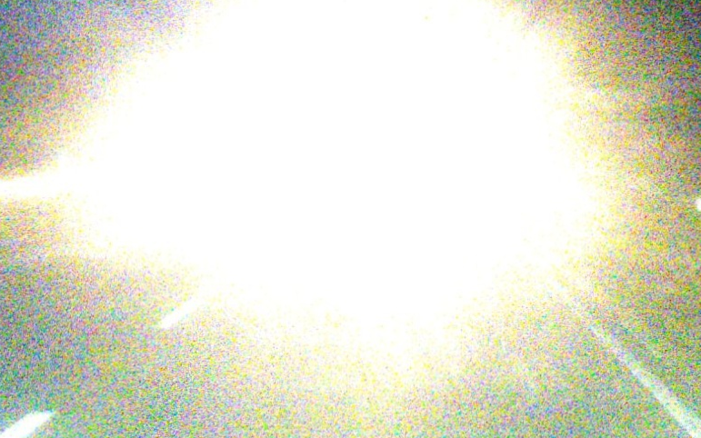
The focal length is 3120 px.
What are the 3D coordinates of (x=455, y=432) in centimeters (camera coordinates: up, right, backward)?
(-110, 55, -1624)

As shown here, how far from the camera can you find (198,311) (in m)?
26.3

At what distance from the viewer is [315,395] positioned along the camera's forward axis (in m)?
18.7

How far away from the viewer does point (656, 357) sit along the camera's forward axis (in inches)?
840

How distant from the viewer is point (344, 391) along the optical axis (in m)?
18.9

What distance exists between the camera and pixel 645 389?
18.0 metres

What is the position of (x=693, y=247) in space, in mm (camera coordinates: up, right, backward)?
(-334, 4068, -36842)

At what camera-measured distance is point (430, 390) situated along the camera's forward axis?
18598 millimetres

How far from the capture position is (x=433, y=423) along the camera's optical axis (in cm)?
1651

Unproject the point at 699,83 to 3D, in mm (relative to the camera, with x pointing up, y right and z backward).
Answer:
(2750, 7121, -63294)

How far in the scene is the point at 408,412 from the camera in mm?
16977

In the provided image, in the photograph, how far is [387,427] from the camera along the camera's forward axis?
16392 mm
